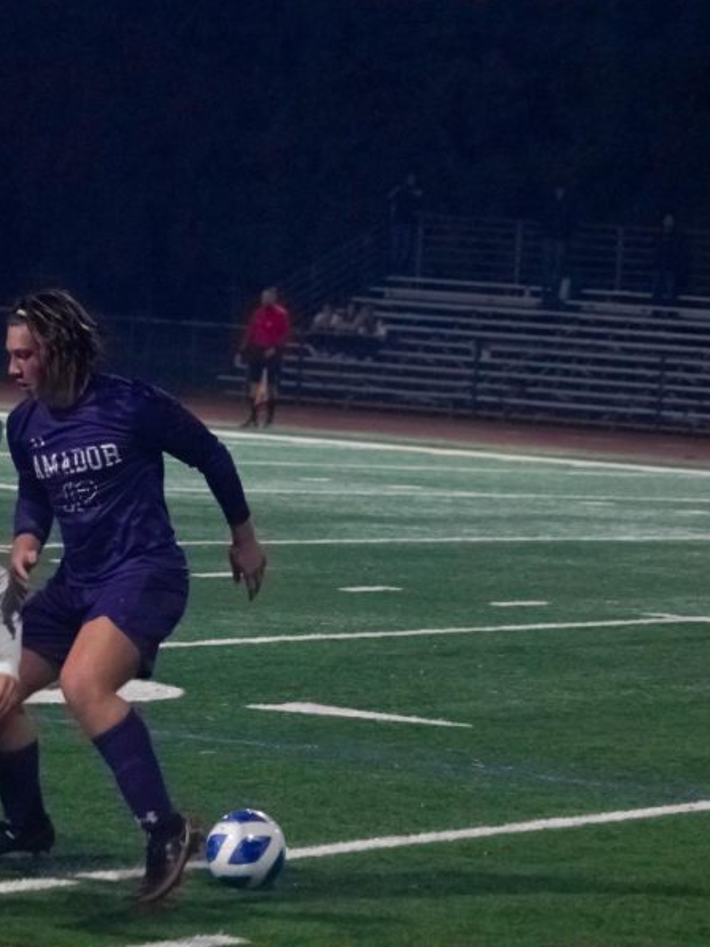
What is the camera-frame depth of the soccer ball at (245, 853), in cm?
1410.6
